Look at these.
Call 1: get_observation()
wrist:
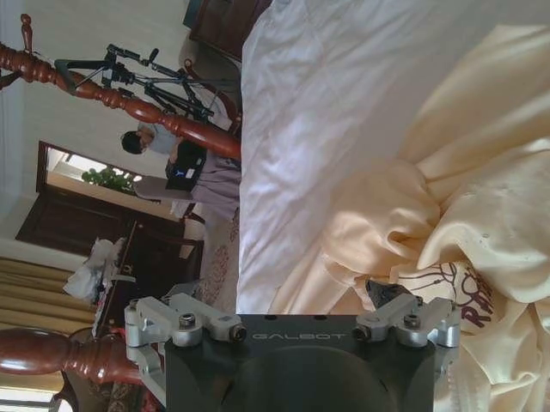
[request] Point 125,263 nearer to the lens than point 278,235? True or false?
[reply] False.
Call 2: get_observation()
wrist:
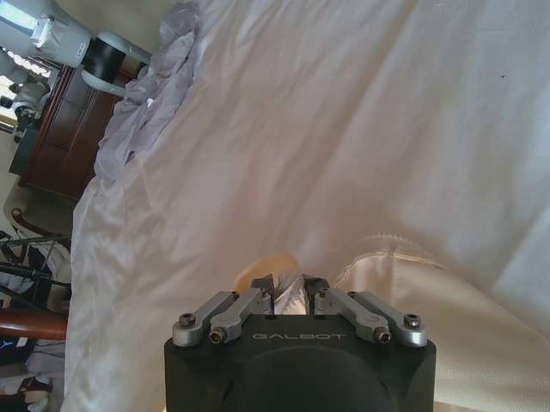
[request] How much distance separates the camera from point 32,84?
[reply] Approximately 159 cm.
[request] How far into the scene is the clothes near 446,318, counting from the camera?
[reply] Approximately 19 cm.
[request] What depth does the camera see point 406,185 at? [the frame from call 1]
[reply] Approximately 29 cm.
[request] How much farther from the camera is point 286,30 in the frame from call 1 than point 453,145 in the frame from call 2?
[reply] 78 cm.
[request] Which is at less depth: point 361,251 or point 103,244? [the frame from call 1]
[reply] Point 361,251.
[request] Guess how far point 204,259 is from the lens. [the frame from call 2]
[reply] Approximately 48 cm.
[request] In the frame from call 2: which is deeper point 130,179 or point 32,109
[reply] Point 32,109.
